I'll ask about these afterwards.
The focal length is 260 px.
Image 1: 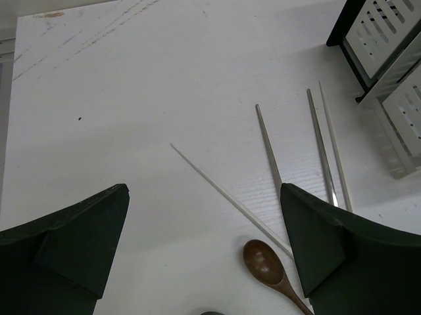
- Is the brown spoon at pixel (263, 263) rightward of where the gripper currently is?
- Yes
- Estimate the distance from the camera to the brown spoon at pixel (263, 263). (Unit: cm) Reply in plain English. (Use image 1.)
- Close to 24.9 cm.
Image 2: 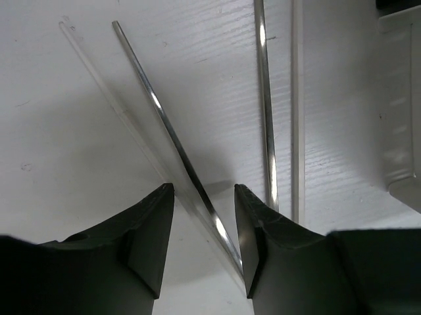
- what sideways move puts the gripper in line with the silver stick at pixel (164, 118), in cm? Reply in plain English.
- Approximately 2.0 cm left.
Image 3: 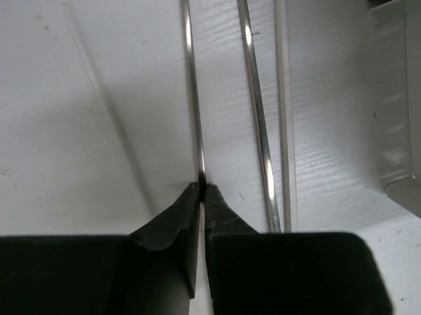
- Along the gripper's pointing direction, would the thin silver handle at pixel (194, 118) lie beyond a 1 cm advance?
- Yes
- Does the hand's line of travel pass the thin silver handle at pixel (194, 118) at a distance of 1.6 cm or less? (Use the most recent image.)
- No
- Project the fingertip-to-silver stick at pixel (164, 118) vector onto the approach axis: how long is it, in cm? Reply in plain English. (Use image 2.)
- Something like 2.6 cm.
